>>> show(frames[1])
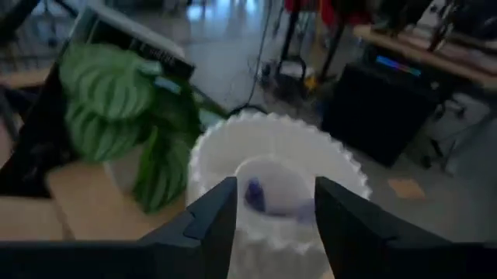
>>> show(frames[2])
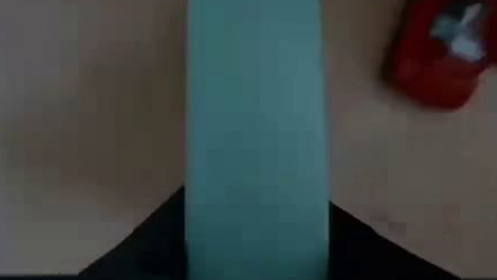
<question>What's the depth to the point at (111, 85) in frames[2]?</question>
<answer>11.9 cm</answer>
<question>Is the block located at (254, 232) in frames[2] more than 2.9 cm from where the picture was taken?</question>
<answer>yes</answer>
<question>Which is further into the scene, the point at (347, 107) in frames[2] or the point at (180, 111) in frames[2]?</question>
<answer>the point at (347, 107) in frames[2]</answer>
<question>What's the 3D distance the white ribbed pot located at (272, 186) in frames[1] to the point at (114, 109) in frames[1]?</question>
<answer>12.4 cm</answer>
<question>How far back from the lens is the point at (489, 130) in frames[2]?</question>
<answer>17.0 cm</answer>
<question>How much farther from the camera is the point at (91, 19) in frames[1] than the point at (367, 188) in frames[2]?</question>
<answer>9.8 cm</answer>
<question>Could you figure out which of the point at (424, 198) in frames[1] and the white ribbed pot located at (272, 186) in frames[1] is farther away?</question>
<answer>the point at (424, 198) in frames[1]</answer>
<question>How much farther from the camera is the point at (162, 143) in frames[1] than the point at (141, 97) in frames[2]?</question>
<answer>7.4 cm</answer>
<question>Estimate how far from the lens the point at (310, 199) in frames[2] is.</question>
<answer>7.0 cm</answer>
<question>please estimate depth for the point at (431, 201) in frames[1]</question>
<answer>158.2 cm</answer>
